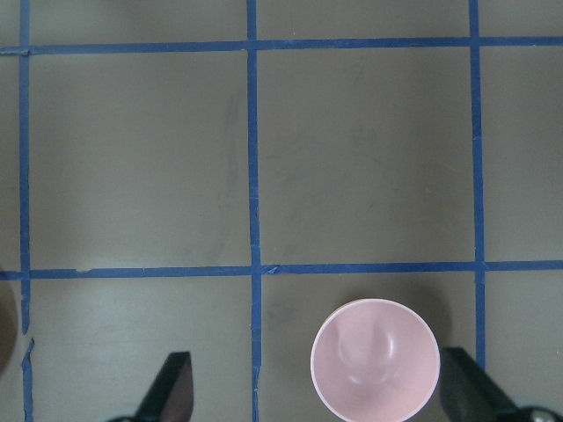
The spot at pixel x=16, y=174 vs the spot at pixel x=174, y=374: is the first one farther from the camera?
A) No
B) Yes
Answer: B
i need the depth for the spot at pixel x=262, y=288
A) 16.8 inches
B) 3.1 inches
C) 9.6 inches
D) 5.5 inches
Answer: A
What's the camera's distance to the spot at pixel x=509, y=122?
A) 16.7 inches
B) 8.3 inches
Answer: A
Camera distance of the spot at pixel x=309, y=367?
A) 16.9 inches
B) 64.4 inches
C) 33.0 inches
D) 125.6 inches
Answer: A
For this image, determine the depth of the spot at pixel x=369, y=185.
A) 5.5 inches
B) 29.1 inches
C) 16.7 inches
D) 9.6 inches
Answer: C
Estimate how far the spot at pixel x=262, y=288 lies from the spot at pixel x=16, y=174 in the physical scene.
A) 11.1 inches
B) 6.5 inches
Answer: A
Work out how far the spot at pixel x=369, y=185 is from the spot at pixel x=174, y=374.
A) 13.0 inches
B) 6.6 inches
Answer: A
